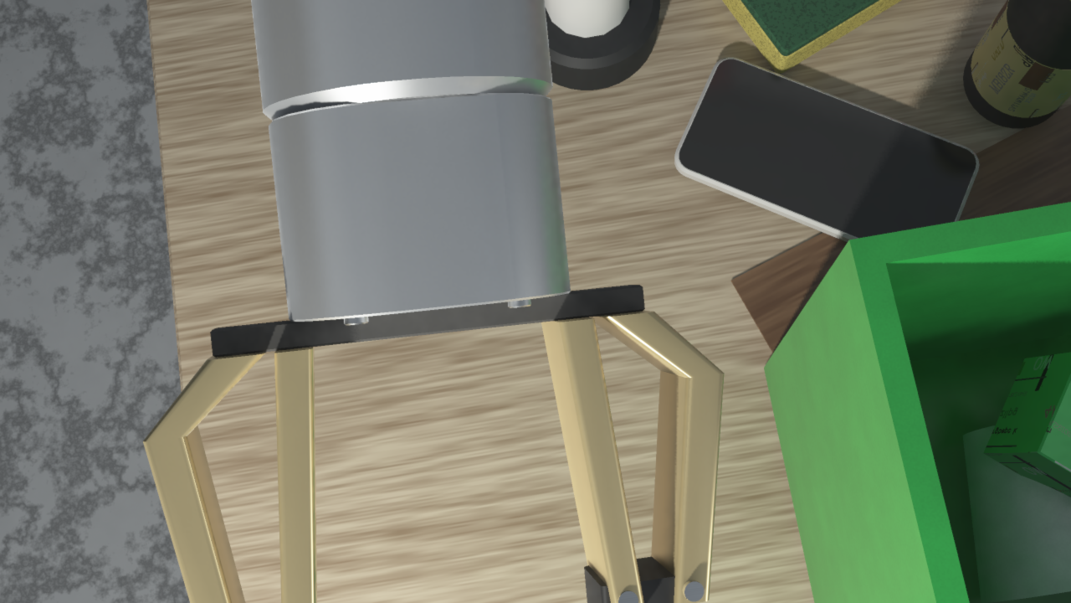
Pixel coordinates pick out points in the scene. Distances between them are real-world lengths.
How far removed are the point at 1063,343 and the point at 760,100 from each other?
0.197m

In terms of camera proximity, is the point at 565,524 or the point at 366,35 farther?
the point at 565,524

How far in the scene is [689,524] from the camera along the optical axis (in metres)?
0.276

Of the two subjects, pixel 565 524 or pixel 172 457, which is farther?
pixel 565 524

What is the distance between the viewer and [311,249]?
0.254 meters

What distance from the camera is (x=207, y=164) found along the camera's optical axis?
26.68 inches

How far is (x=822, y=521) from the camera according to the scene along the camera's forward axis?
54.9 centimetres

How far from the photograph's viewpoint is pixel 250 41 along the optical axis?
695mm

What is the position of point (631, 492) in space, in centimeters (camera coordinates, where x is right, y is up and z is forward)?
(4.8, -9.6, 62.3)

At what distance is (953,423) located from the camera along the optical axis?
2.033 ft

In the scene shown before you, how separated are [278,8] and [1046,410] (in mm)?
395

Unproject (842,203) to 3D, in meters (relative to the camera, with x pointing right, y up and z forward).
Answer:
(0.159, 0.050, 0.645)

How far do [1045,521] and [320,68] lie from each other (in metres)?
0.423

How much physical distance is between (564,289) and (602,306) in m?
0.015

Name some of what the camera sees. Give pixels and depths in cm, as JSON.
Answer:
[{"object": "phone", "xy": [820, 156], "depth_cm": 65.2}]

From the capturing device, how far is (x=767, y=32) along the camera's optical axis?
652 mm

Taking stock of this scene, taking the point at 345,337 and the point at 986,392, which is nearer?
the point at 345,337

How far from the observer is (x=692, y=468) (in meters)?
0.276
